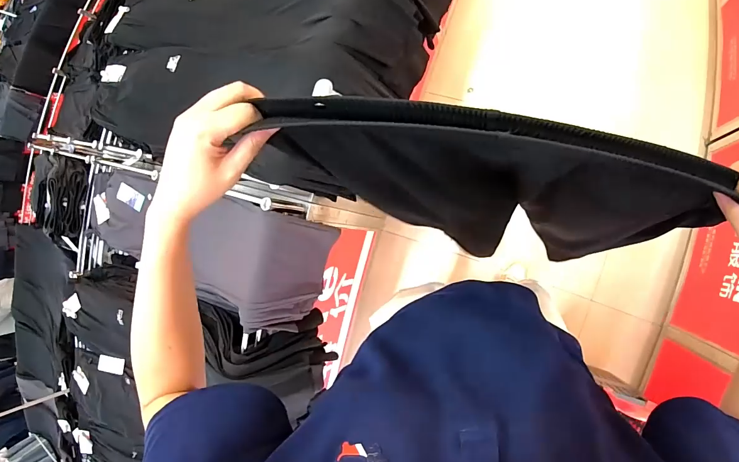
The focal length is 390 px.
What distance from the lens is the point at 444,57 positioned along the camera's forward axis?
1406mm

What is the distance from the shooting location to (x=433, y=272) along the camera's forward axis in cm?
150.7

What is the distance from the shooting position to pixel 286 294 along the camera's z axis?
788 millimetres

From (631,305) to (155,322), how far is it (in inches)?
57.97

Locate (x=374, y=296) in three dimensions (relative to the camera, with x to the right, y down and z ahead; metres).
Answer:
(0.016, 0.243, 1.438)

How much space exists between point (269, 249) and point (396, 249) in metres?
0.872

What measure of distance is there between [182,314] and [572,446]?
1.187 feet

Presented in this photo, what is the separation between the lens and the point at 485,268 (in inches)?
52.83

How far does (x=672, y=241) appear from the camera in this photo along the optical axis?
3.727ft

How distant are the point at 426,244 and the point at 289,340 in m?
0.819

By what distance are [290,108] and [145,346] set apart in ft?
0.835

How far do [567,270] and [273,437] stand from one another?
1.241 m

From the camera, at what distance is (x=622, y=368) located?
1.126 meters

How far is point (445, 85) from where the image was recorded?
1.451m

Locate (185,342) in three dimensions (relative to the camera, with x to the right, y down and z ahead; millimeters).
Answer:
(-192, 105, 352)

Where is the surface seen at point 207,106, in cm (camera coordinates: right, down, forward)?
(-13.4, -10.4, 28.6)

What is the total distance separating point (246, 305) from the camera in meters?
0.727

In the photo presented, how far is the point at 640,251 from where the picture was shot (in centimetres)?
116.6
